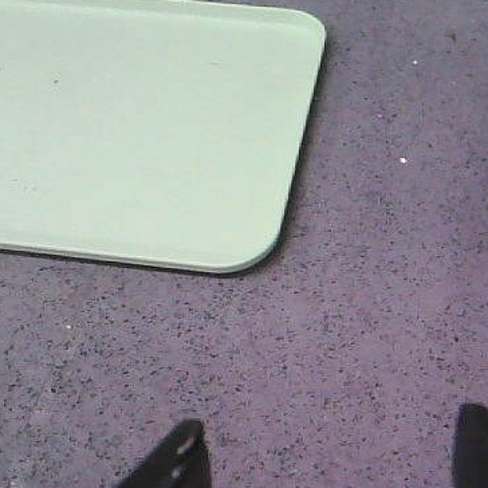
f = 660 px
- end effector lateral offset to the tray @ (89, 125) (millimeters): left 172
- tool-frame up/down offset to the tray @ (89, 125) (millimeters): up 9
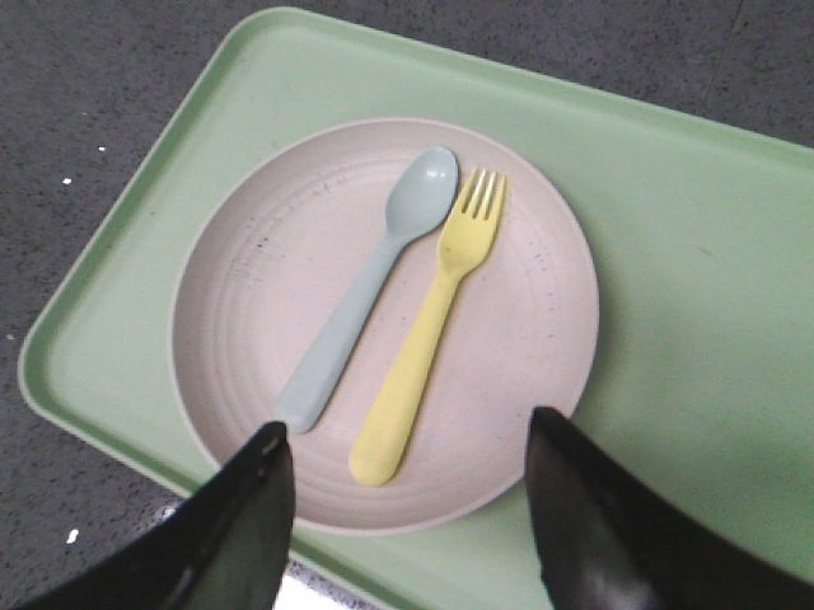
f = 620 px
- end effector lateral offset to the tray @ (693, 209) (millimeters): right 137
